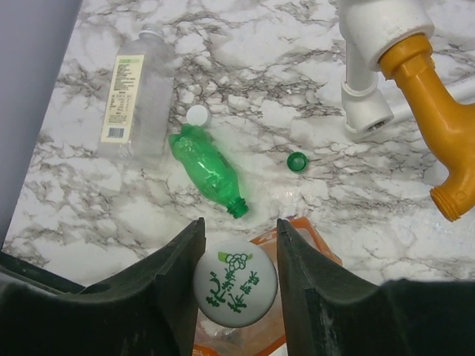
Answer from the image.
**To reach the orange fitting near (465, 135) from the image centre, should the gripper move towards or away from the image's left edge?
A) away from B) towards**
A

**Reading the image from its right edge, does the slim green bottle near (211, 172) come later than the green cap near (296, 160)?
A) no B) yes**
B

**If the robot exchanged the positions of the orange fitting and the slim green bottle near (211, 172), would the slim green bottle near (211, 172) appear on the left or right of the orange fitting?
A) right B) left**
A

